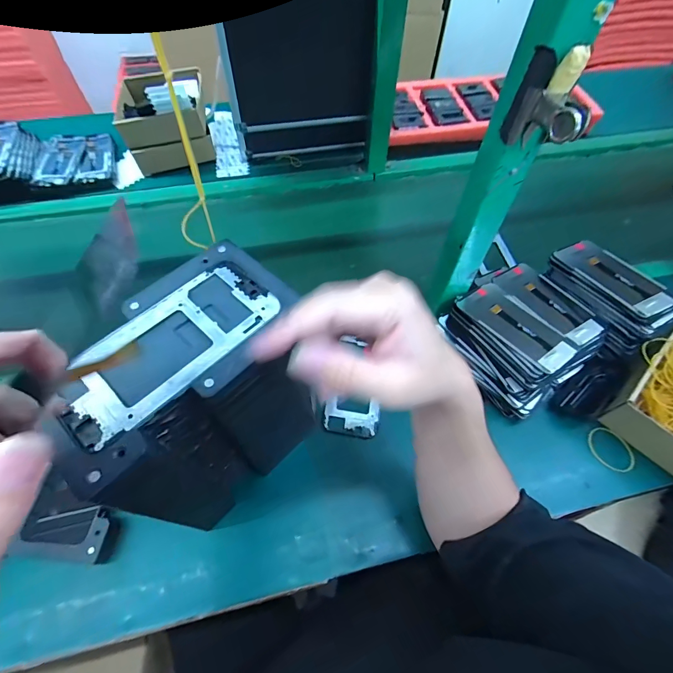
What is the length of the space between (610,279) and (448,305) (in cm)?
22.8

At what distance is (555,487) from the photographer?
466mm

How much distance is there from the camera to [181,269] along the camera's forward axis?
11.71 inches

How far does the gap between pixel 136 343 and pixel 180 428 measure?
72 millimetres

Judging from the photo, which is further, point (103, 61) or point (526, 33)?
point (103, 61)

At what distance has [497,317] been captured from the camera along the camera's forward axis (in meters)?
0.507

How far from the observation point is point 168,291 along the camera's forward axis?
28.6cm

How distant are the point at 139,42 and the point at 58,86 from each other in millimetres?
551

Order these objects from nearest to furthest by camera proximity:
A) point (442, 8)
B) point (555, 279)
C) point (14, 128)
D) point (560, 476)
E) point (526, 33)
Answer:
point (526, 33) < point (560, 476) < point (555, 279) < point (14, 128) < point (442, 8)

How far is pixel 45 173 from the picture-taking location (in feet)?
2.373

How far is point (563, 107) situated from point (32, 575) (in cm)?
68.3

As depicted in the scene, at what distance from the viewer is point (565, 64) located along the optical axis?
280mm

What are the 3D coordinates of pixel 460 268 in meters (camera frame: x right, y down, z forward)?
(0.171, -0.095, 0.496)

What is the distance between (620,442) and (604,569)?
0.973 feet

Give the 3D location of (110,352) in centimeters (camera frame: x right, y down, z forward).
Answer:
(-16.1, 1.2, 25.5)

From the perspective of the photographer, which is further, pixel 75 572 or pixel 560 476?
pixel 560 476

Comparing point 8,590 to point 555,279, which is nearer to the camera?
point 8,590

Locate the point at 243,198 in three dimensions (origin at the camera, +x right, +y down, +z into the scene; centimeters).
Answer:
(-20.5, -30.3, 78.9)

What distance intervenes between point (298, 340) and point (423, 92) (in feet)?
3.072

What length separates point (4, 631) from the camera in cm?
36.2

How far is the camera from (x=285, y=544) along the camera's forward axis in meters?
0.469

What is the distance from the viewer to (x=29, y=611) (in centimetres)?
37.9

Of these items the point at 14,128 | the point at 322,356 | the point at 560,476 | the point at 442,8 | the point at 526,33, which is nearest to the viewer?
the point at 322,356
